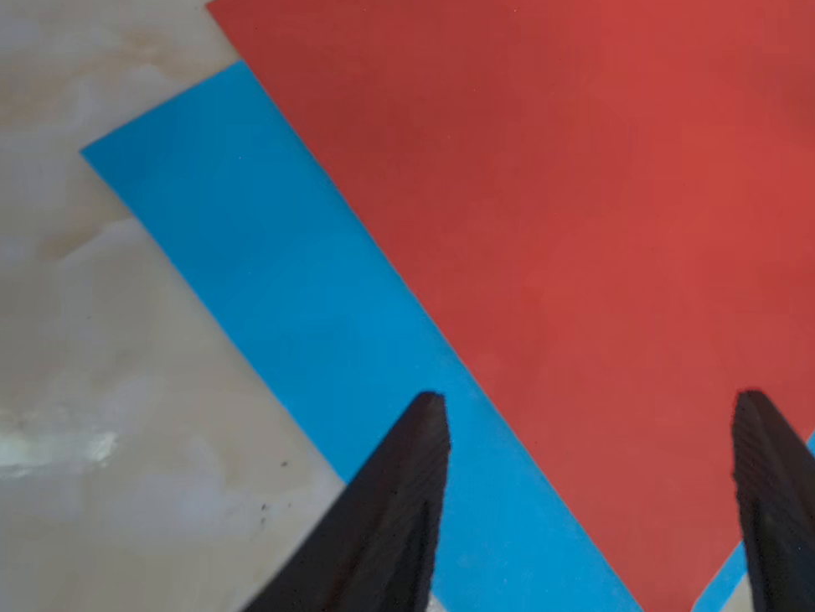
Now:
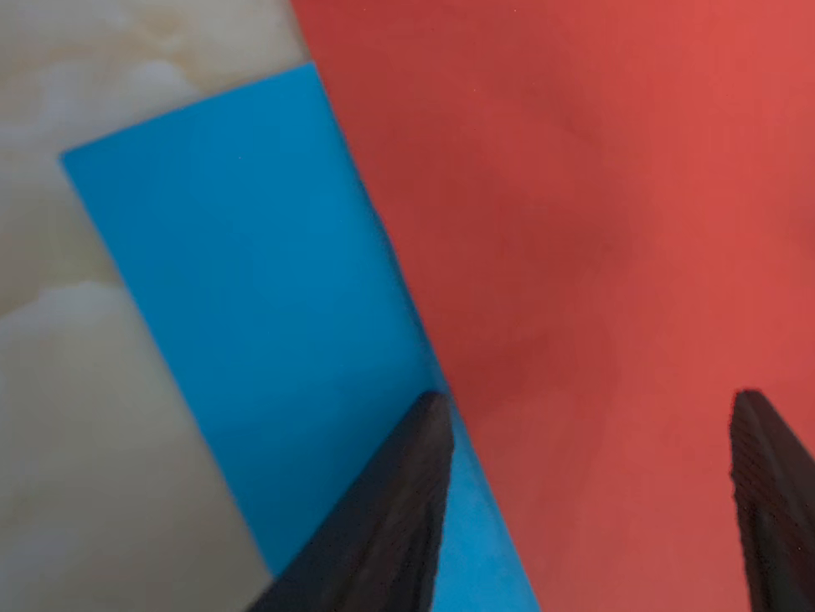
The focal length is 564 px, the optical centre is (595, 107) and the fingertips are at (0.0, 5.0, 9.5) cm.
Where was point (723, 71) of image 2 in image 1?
out of view
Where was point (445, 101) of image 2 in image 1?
[358, 64]
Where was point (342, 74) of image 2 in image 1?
[272, 57]
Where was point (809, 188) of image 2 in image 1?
[732, 72]
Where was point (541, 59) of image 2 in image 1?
[440, 12]
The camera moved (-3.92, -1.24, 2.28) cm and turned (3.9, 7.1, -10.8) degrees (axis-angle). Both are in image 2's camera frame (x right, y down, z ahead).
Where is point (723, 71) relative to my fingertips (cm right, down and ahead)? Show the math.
In image 1: out of view, so can't triangulate
Estimated depth ≈ 13.7 cm
Right of the camera = (x - centre x) × depth / focal length = (723 - 595) × 13.7 / 564 = 3.1 cm
Down from the camera = (y - centre y) × depth / focal length = (71 - 107) × 13.7 / 564 = -0.9 cm
Offset = (right, down, depth) - fingertips = (3.1, -0.9, 13.7) - (0.0, 5.0, 9.5) = (3.1, -5.9, 4.2) cm
Would closing now pinch that exact spot? no
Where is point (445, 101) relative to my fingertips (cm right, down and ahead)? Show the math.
In image 1: (358, 64)
Lens distortion: small
Without the rotation = (358, 64) rotated by (-3.9, -7.1, 10.8) degrees = (282, 48)
Disparity in x = 282 - 445 = -163 px
Pixels from centre = 282 - 595 = -313 px
Depth = (focal length × move right - pixels from centre × move ahead) / disparity = (564 × (-3.92) - (-313) × 2.28) / (-163) = (-2210.88 - (-713.64)) / (-163) = -1497.24 / (-163) = 9.2 cm
Right of the camera = (x - centre x) × depth / focal length = (445 - 595) × 9.2 / 564 = -2.4 cm
Down from the camera = (y - centre y) × depth / focal length = (101 - 107) × 9.2 / 564 = -0.1 cm
Offset = (right, down, depth) - fingertips = (-2.4, -0.1, 9.2) - (0.0, 5.0, 9.5) = (-2.4, -5.1, -0.3) cm
Would closing now pinch that exact spot? no
